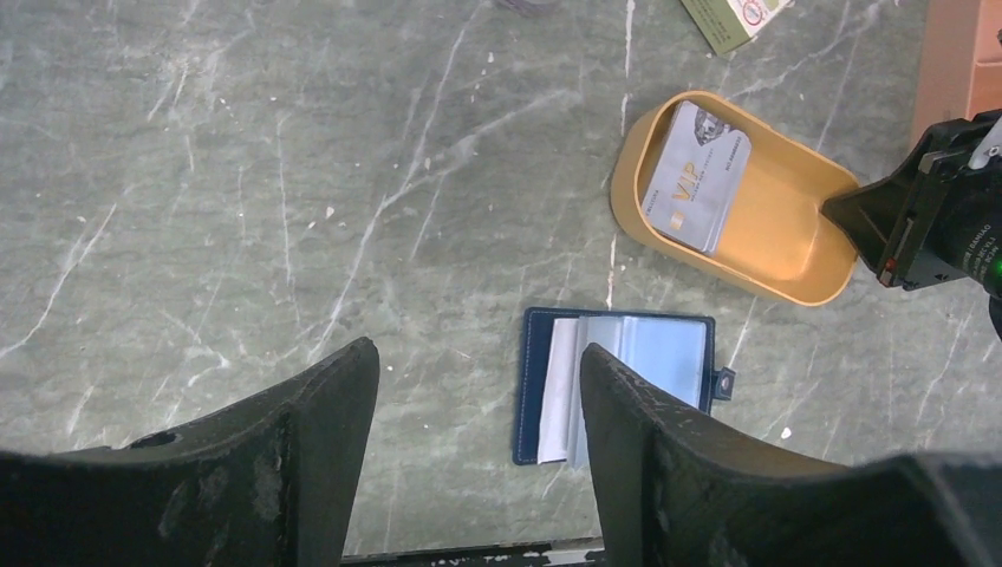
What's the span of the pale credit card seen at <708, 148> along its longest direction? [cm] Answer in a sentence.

Measured along its longest side, the pale credit card seen at <708, 148> is about 9.2 cm.

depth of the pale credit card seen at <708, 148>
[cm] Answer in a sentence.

The pale credit card seen at <708, 148> has a depth from the camera of 35.8 cm.

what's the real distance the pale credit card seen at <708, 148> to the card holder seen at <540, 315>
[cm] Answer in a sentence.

The distance of the pale credit card seen at <708, 148> from the card holder seen at <540, 315> is about 17.0 cm.

